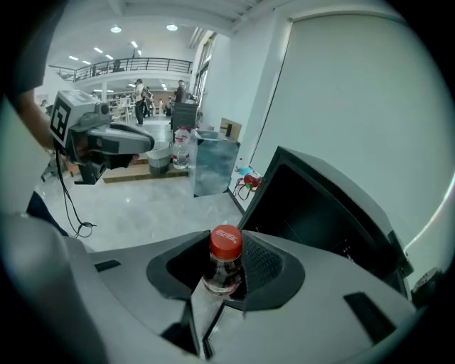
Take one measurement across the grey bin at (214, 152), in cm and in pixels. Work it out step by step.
Real size ≈ 90.6 cm
Edge pixels: (214, 131), (214, 193)
Size in pixels = 193 − 131 = 62 px
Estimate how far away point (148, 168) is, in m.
1.566
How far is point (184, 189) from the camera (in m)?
1.534
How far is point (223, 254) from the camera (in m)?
0.087
